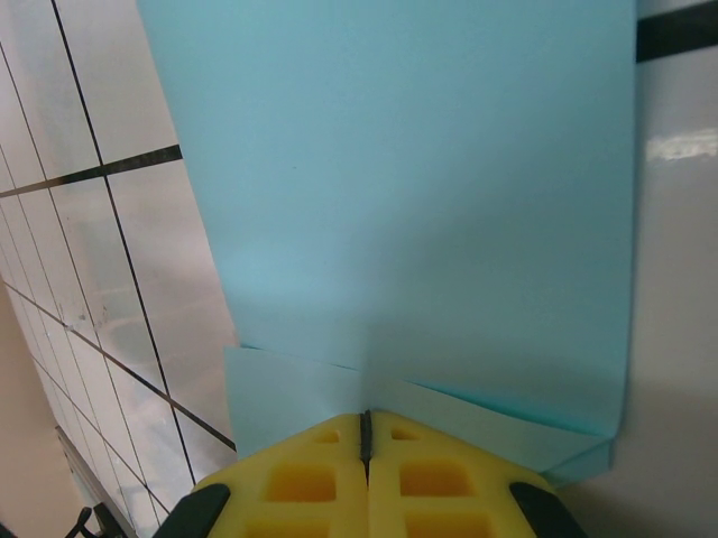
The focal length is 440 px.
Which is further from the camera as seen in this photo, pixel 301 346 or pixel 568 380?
pixel 301 346

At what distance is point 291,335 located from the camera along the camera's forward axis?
0.353ft

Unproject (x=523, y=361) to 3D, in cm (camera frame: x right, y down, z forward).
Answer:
(2.4, 1.3, 6.5)

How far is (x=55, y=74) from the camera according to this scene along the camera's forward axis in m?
0.174

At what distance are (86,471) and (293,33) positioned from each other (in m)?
0.596

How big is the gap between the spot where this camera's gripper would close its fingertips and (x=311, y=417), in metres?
0.023

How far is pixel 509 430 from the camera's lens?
0.230ft

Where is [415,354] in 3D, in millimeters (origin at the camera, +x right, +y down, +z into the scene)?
(10, 15, 80)

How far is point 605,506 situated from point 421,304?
3.9 centimetres

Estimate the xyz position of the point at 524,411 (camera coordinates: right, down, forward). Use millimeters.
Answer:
(26, 21, 68)

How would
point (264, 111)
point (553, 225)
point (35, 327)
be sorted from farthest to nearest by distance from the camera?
point (35, 327), point (264, 111), point (553, 225)

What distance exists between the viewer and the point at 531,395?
0.066 metres

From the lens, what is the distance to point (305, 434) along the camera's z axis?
79 millimetres

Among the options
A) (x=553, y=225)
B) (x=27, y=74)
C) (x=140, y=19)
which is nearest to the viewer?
(x=553, y=225)

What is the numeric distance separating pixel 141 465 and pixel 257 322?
8.99 inches

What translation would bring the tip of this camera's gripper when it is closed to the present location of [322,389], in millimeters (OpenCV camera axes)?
(-11, -7, 11)

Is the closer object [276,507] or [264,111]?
[276,507]

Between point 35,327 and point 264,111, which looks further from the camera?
point 35,327

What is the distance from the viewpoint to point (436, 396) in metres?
0.079

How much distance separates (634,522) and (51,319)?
429 millimetres

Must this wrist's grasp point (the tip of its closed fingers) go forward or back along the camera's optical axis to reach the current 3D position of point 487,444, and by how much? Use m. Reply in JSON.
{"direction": "back", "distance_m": 0.019}

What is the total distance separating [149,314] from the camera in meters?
0.181

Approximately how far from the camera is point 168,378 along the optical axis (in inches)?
7.42

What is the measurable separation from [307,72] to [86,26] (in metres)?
0.106

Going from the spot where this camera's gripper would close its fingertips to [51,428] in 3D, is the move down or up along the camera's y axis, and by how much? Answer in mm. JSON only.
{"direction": "down", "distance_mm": 188}

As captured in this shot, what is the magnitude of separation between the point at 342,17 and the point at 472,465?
0.073 metres

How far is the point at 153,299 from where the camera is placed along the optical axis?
172 mm
